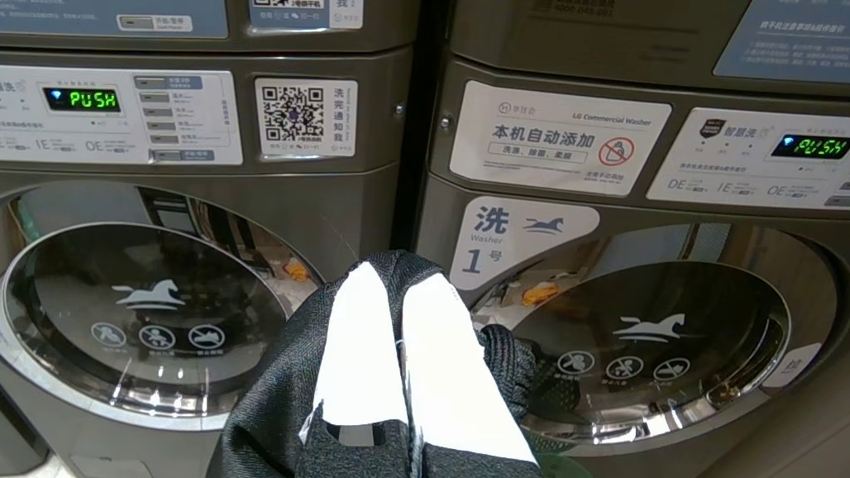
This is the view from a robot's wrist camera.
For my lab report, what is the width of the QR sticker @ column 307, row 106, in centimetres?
Approximately 9.7 cm
